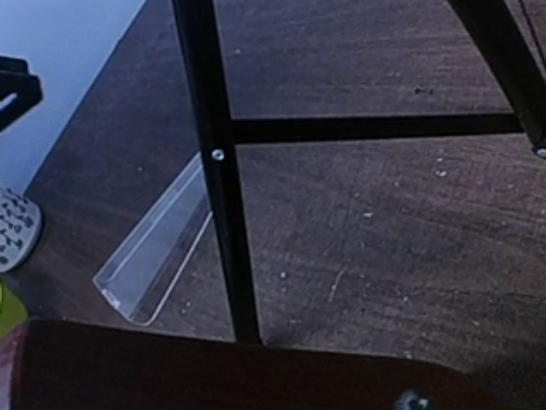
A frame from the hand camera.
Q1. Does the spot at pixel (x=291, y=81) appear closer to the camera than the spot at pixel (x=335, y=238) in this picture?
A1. No

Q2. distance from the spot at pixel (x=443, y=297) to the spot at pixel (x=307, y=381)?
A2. 15.0 centimeters

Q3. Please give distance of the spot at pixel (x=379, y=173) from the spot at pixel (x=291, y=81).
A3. 13.2 centimeters

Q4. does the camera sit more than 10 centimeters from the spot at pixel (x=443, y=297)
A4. Yes

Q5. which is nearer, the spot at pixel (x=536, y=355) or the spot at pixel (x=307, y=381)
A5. The spot at pixel (x=307, y=381)

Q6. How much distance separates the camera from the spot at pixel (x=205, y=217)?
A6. 42.4 centimeters

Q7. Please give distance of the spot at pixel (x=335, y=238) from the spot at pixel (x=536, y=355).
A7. 14.1 centimeters

